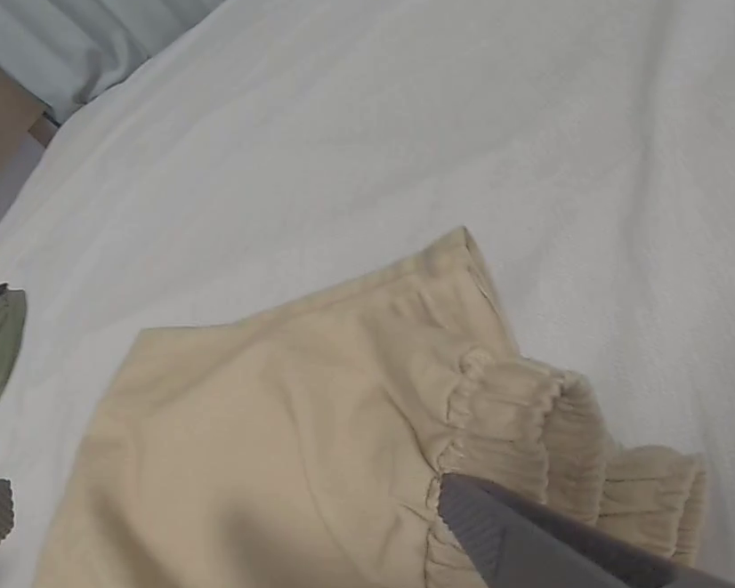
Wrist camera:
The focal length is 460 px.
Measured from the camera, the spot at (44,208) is 66.9 centimetres away.
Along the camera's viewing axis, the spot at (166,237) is 36.9 centimetres out.
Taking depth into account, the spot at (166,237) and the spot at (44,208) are 50.2 centimetres apart.
